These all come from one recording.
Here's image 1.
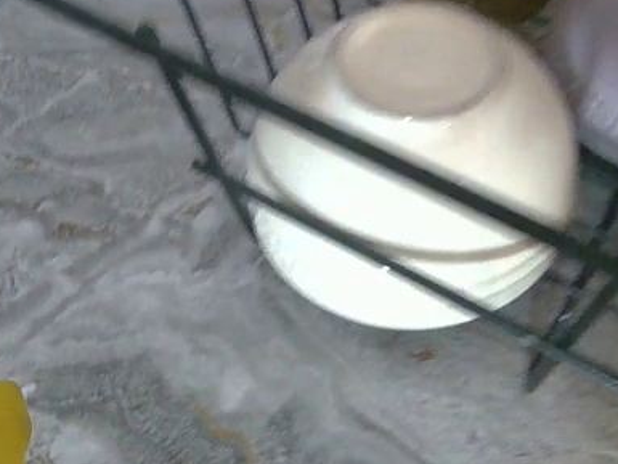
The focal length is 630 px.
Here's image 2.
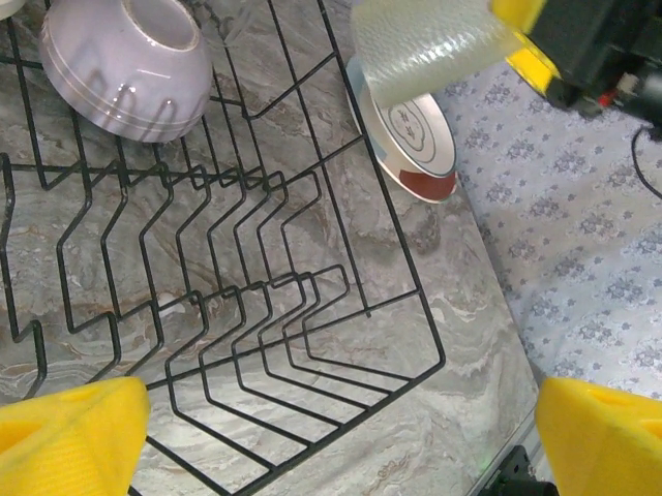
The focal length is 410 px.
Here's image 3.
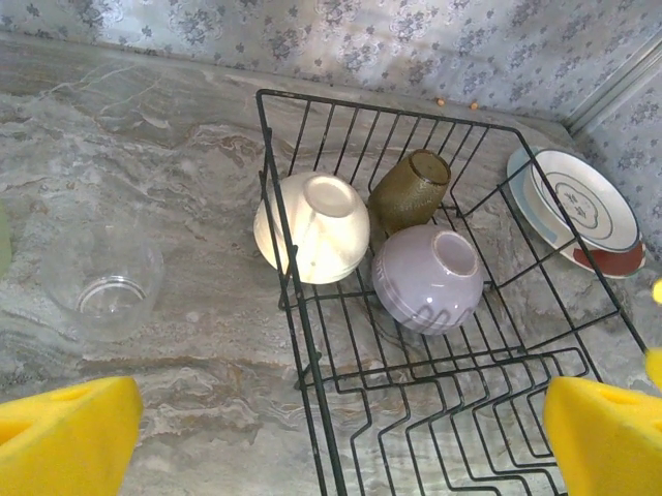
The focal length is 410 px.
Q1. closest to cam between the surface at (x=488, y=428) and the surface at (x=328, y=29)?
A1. surface at (x=488, y=428)

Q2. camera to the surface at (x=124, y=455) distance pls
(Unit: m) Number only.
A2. 0.089

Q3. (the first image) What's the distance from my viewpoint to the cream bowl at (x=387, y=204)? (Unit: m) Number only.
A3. 0.171

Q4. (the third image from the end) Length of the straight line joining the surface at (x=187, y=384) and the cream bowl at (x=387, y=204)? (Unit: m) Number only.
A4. 0.102

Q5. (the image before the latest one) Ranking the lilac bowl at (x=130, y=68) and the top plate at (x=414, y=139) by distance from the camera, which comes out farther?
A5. top plate

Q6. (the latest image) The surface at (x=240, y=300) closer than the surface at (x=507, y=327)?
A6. yes

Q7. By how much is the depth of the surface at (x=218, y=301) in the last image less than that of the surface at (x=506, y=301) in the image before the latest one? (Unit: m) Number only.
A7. 0.344

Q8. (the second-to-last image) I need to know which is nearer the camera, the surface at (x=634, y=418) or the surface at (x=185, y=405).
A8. surface at (x=634, y=418)

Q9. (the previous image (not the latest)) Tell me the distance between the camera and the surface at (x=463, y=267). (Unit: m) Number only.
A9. 0.642

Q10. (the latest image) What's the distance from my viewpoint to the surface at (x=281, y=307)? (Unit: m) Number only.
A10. 0.380

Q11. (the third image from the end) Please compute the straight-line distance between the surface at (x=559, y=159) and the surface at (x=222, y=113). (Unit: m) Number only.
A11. 0.161

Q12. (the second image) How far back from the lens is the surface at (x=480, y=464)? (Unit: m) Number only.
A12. 0.506

